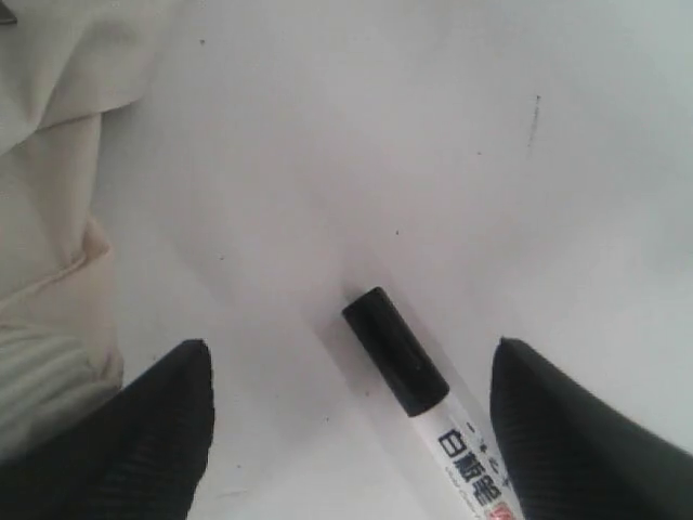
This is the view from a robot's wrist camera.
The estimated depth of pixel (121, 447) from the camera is 76 mm.
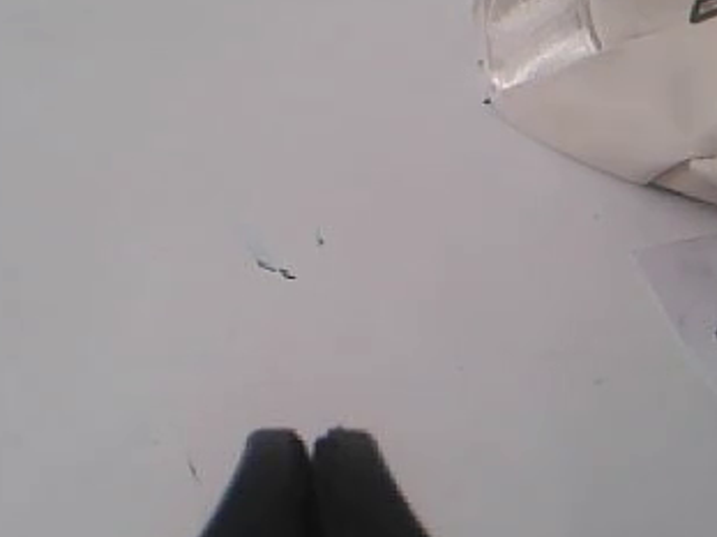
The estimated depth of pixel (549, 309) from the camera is 302 mm.
